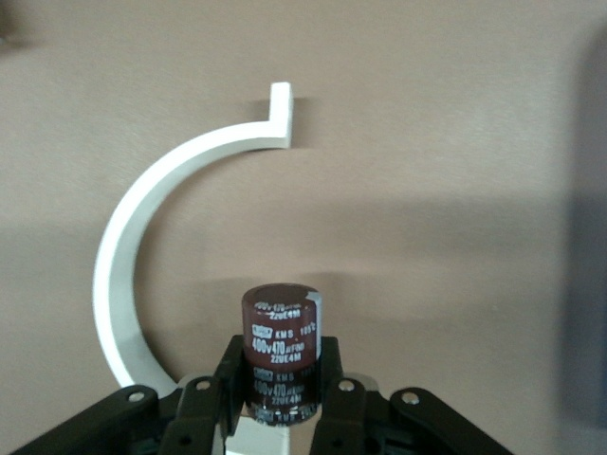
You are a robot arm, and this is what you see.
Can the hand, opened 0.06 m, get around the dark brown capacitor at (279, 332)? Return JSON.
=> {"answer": true}
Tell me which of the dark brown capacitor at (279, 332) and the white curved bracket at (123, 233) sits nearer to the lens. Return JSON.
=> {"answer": "dark brown capacitor"}
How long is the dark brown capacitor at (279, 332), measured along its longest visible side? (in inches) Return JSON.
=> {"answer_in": 2.0}
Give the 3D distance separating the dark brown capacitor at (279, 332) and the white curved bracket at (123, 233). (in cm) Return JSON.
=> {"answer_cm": 9.3}
